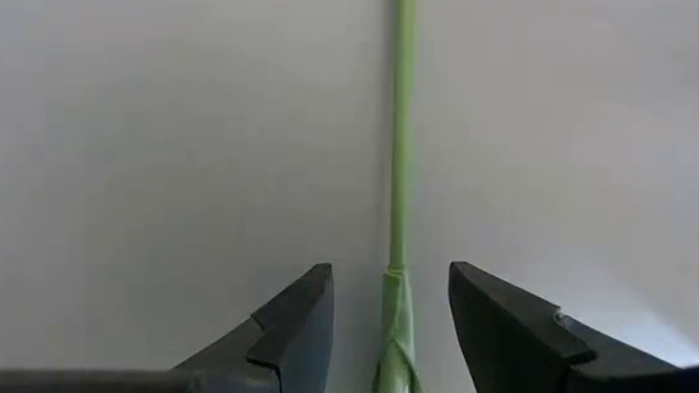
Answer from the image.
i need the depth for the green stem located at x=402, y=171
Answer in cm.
~12.0 centimetres
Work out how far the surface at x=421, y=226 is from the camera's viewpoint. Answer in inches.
~5.1 inches
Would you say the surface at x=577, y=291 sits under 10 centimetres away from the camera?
no
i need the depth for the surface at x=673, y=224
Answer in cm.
~18.3 centimetres
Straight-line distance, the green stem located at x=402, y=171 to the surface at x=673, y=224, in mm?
~147 millimetres
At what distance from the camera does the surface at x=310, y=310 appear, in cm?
~7.6 centimetres
